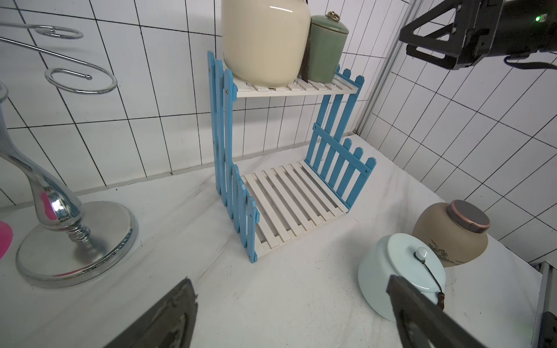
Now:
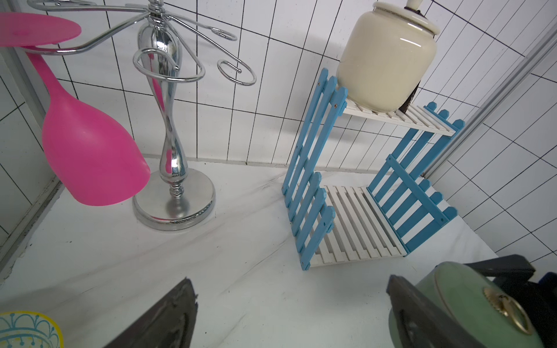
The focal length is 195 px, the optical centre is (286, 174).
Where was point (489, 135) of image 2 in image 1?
[397, 82]
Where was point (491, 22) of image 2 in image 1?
out of view
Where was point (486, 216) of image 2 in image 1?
[409, 152]
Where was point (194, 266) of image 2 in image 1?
[125, 307]
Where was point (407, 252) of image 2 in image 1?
[348, 208]
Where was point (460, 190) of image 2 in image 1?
[387, 136]
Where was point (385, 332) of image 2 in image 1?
[338, 288]
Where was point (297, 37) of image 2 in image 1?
[176, 19]
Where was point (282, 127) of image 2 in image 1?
[199, 123]
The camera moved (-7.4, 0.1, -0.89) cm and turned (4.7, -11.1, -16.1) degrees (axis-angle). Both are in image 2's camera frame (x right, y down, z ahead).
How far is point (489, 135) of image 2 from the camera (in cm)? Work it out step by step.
Same point in image 1: (397, 82)
Lens distortion: small, but non-square pixels can throw off triangulation
Depth by eye ≈ 67.8 cm
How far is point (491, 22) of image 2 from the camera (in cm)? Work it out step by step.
Same point in image 1: out of view, so can't triangulate
Depth by eye ≈ 48.9 cm
